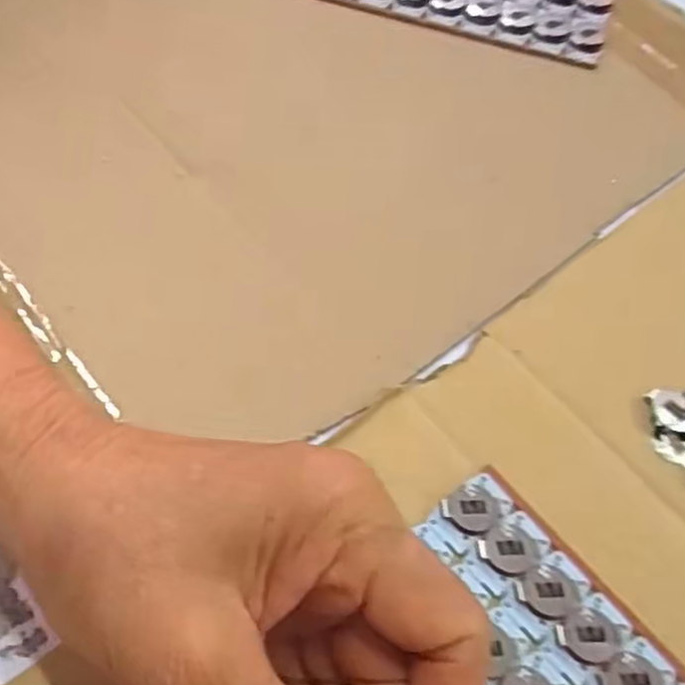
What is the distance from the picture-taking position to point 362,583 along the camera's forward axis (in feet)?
0.574

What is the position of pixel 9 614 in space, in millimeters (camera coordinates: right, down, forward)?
(-114, 93, 243)

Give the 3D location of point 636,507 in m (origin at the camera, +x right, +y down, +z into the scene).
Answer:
(0.106, 0.061, 0.289)

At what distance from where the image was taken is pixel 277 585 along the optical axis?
0.172m

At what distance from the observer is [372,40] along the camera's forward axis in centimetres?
40.5

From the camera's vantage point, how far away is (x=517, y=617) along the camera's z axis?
259 millimetres

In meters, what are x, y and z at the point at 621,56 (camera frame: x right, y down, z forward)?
(0.137, -0.143, 0.398)

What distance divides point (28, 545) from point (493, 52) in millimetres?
337

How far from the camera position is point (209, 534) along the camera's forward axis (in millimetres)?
166

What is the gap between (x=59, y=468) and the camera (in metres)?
0.173

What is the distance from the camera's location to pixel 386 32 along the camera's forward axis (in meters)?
0.402

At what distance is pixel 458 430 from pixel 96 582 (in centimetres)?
16.5

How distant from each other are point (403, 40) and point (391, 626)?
317 mm

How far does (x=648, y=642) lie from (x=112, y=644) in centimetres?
18.5

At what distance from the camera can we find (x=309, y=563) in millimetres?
172

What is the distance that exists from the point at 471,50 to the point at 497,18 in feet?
0.068

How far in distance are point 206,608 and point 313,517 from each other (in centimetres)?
3.1

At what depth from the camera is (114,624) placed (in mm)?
160
